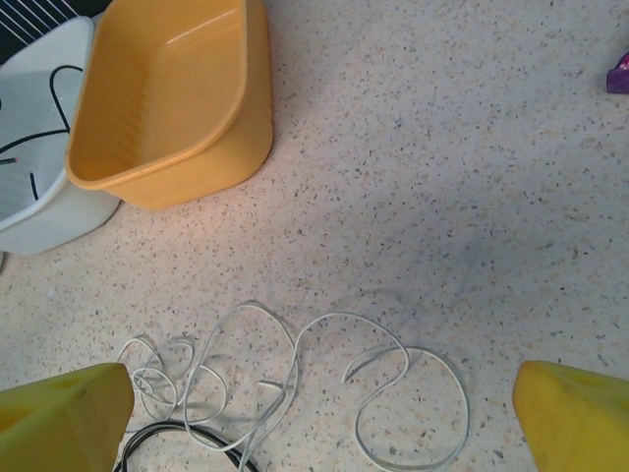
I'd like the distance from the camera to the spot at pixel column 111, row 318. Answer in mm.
Approximately 308 mm.
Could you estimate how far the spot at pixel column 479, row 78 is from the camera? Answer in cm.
It's roughly 26.0 cm from the lens.
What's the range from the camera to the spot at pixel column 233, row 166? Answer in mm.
It's 277 mm away.
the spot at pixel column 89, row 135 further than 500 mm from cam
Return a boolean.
false
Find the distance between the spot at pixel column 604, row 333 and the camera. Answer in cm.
About 18.0 cm.
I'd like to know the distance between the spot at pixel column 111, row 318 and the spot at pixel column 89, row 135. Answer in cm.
15.2 cm
